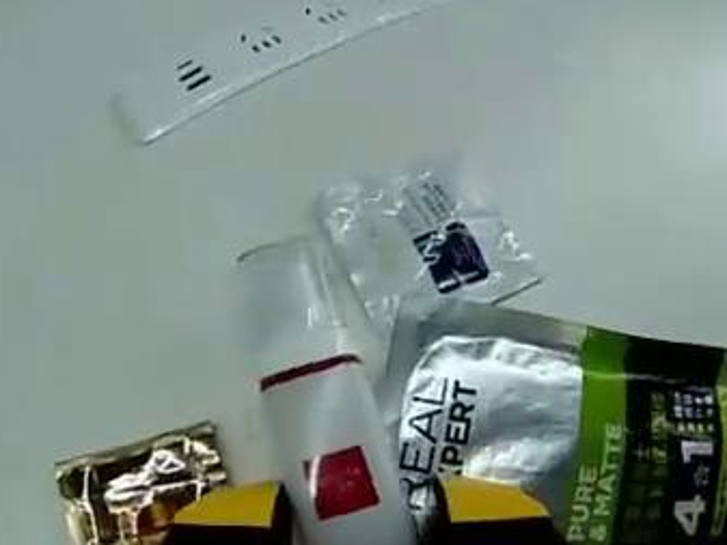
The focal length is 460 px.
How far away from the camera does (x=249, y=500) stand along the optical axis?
0.314 feet

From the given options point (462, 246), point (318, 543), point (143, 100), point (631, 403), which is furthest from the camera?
point (143, 100)

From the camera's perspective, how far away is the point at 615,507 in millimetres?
113

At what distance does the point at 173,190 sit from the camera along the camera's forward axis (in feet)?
0.58

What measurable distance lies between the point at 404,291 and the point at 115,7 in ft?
0.98

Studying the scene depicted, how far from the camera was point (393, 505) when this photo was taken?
95mm

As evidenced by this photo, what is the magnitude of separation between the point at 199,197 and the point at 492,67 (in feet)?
0.51

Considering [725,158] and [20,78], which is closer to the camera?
[725,158]

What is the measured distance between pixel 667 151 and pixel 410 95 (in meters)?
0.13

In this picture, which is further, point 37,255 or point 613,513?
point 37,255

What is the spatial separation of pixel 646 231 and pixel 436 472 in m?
0.13

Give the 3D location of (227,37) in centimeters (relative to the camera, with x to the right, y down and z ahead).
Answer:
(-7.6, -13.2, 22.5)

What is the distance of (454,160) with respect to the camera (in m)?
0.18

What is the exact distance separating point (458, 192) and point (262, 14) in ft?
0.55

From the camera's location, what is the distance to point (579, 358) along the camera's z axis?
13.8 cm

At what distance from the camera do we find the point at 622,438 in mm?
123

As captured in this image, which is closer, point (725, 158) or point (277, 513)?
point (277, 513)

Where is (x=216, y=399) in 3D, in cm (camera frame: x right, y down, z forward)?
(-4.7, 4.1, 13.8)

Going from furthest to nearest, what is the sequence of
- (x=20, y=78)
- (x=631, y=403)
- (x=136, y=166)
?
(x=20, y=78) → (x=136, y=166) → (x=631, y=403)

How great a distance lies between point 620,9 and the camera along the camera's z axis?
252mm

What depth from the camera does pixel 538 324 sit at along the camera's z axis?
0.14 m

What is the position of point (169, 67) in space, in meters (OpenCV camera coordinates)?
(-0.105, -0.112, 0.215)

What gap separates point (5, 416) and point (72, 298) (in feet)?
0.19
